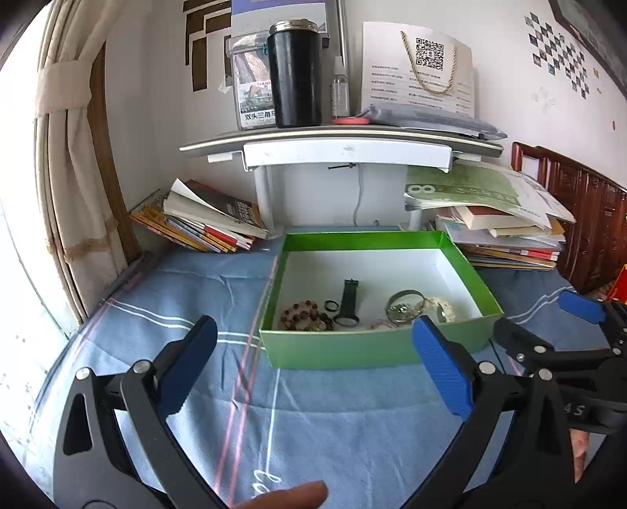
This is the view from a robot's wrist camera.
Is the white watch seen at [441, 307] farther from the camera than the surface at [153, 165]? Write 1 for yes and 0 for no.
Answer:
0
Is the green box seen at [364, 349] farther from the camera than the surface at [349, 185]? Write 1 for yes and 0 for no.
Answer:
0
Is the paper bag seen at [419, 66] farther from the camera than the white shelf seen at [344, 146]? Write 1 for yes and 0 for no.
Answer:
1
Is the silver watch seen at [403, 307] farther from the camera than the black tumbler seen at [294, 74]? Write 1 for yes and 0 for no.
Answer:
1
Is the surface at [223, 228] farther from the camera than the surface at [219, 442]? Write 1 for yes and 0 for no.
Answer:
1
